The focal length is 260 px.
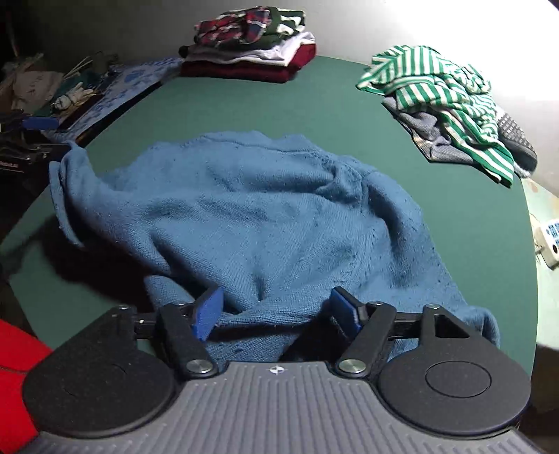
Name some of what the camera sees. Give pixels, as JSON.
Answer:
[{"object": "blue sweater", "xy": [252, 216]}]

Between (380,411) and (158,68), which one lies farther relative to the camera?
(158,68)

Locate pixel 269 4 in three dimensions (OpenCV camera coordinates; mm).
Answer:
(-21, -534, 457)

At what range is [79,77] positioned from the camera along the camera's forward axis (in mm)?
571

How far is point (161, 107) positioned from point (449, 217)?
0.499 metres

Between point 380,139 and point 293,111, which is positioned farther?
point 293,111

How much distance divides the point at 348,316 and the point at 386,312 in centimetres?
1.6

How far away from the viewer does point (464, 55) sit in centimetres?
37.4

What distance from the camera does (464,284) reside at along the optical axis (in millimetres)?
213

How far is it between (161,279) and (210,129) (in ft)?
0.923

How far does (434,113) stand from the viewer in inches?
13.16

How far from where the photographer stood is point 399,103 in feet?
1.176

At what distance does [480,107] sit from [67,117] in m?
0.956

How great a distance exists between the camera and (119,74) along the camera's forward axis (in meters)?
0.604

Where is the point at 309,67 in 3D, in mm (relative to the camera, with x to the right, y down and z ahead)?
(68, -342, 485)

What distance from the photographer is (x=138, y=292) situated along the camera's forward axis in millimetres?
212

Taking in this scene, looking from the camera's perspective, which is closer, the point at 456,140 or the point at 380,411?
the point at 380,411

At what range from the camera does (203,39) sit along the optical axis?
39.3 centimetres
